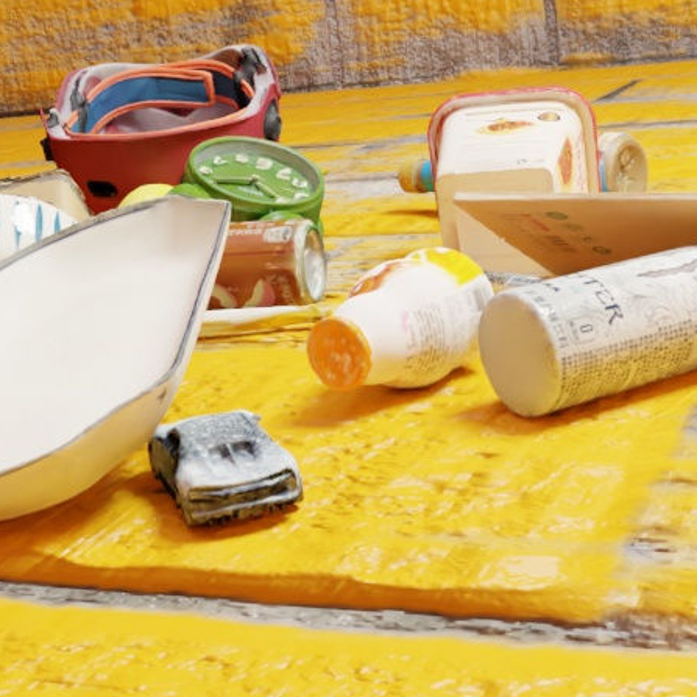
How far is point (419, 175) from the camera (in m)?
1.129
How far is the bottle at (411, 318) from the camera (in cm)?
69.5
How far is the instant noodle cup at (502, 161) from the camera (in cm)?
96.2
